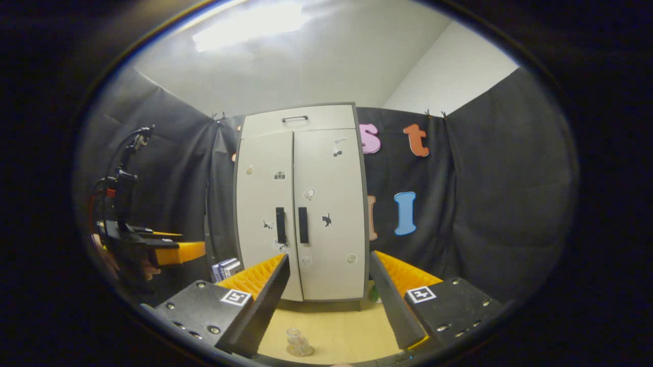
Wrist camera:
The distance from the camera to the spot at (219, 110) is 2039 mm.
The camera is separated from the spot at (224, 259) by 736 mm.
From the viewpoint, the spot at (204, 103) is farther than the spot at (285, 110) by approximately 1064 mm.
